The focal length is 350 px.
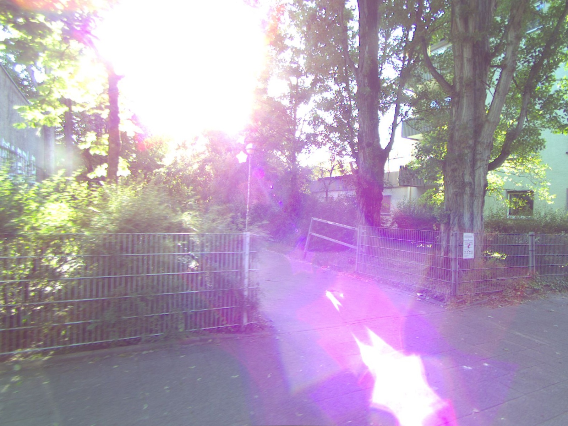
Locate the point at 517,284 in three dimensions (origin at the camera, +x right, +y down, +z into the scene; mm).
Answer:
(4475, 1316, 6614)

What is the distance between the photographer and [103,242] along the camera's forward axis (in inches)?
136

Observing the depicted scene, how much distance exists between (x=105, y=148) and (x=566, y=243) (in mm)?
10701

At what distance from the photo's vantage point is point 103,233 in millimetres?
3462

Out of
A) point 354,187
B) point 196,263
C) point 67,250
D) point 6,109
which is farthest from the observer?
point 6,109

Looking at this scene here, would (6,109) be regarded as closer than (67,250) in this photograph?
No

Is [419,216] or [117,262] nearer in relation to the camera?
[117,262]

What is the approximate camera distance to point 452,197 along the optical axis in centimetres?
768

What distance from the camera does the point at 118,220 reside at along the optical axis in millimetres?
3795

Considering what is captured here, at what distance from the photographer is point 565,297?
630 cm

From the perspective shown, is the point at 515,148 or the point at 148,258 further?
the point at 515,148

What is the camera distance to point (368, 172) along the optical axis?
10.7 meters

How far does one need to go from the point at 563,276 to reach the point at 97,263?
8.82m

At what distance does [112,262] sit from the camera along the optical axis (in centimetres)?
345

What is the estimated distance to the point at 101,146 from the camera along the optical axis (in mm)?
8073

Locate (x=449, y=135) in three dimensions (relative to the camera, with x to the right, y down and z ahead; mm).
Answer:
(3645, -1652, 7670)

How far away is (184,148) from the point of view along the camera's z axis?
3065 centimetres

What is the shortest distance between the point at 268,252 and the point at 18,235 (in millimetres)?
7687

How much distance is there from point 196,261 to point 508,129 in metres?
7.00

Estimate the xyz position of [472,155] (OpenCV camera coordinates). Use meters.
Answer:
(3.98, -1.17, 7.34)

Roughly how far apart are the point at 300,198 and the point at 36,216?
10.1m

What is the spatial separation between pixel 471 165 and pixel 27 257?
25.3 ft

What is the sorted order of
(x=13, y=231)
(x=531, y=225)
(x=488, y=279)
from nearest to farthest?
(x=13, y=231)
(x=488, y=279)
(x=531, y=225)
